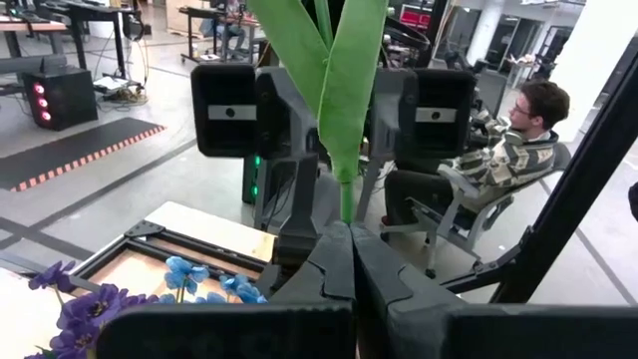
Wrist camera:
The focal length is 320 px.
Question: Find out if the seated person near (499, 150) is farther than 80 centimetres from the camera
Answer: yes

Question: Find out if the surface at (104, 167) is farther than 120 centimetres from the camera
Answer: yes

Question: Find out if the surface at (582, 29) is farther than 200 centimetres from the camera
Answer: yes

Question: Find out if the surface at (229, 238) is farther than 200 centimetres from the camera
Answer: no

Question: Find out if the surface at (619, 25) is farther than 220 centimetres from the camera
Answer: yes

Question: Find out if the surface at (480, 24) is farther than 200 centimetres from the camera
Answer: yes

